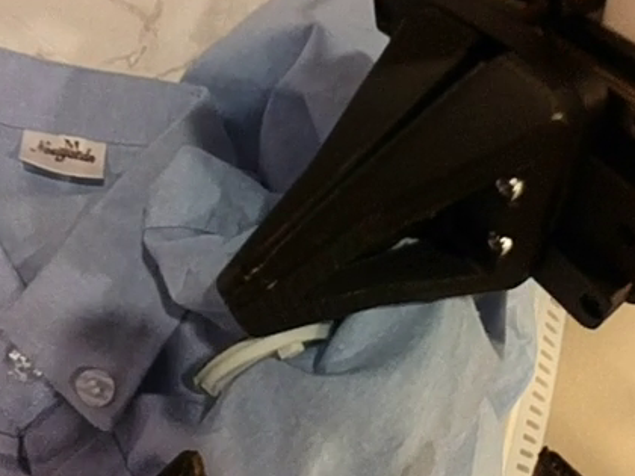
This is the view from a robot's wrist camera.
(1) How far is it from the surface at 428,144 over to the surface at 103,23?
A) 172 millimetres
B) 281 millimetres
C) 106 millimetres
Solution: A
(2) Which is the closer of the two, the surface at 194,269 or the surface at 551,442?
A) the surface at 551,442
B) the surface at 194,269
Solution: B
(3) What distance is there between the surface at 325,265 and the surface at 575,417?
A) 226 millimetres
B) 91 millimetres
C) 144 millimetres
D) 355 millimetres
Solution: D
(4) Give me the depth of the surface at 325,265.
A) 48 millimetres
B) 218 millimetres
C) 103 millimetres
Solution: C
